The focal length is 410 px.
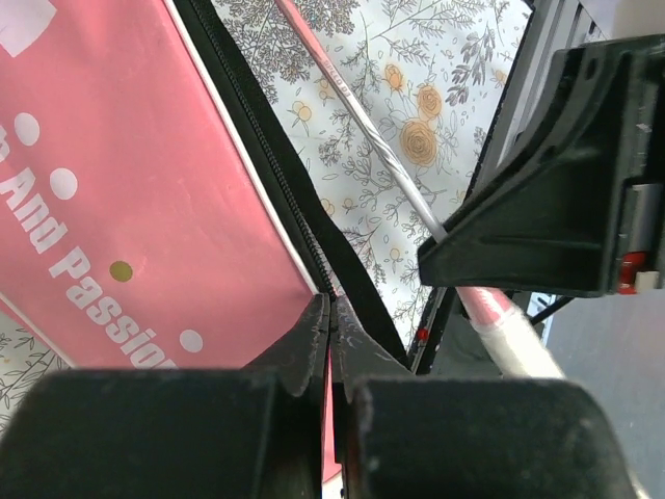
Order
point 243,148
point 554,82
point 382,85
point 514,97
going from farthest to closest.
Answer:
1. point 514,97
2. point 382,85
3. point 554,82
4. point 243,148

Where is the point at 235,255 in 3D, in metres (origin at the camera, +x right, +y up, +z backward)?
(-0.038, -0.001, -0.155)

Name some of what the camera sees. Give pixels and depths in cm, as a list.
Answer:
- cover [124,188]: 16.2 cm

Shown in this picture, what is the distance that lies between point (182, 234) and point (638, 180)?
0.178 metres

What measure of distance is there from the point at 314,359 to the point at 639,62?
0.149 metres

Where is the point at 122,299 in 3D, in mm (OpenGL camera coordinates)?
(-87, -19, -165)

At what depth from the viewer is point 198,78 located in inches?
6.41

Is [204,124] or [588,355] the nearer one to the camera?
[204,124]

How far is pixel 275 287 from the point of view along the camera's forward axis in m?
0.154

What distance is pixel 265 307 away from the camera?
155 mm

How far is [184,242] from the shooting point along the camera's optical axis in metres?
0.158

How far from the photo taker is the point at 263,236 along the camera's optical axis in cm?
15.4

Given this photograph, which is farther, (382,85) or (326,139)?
(382,85)

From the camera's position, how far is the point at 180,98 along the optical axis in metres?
0.161

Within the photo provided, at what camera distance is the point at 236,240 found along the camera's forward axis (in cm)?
15.5

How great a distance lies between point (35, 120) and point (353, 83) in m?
0.210

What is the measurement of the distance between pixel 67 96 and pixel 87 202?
46 mm

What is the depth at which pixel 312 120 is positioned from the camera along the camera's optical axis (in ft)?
0.940
